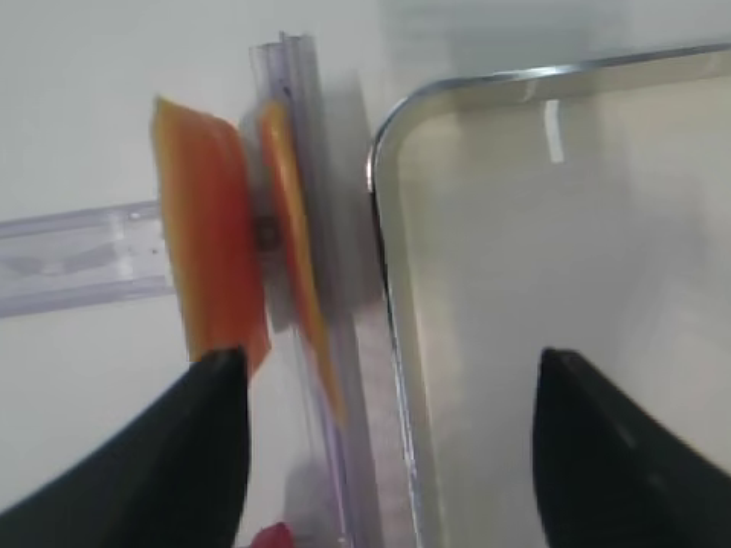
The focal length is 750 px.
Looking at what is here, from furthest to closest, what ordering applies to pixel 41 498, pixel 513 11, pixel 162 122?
pixel 513 11, pixel 162 122, pixel 41 498

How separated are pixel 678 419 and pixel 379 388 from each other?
0.113m

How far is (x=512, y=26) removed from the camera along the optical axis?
0.842 feet

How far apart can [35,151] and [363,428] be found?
0.156 m

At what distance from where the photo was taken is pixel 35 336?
283 mm

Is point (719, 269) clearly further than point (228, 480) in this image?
Yes

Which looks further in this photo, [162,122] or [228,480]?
[162,122]

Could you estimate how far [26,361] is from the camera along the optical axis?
0.285 m

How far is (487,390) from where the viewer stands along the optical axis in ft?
0.938

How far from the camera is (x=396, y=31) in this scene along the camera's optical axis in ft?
0.847

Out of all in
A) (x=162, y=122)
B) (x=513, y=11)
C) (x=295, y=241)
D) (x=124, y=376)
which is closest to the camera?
(x=162, y=122)

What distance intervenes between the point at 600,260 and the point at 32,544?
237 mm

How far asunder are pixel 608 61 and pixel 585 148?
0.033 meters

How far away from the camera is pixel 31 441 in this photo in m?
0.291

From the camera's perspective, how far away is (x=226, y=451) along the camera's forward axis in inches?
4.24

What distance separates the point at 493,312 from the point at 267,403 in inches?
3.60

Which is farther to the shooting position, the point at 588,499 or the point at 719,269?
the point at 719,269

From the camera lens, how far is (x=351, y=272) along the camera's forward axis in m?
0.277

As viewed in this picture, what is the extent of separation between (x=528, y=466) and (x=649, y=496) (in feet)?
0.728

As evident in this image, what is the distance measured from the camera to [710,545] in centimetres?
6.8

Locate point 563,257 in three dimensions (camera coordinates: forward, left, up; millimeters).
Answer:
(275, -73, 6)

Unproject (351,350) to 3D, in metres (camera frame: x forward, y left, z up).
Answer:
(0.282, 0.005, -0.028)

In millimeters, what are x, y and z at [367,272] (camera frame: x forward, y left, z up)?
(277, -1, 1)
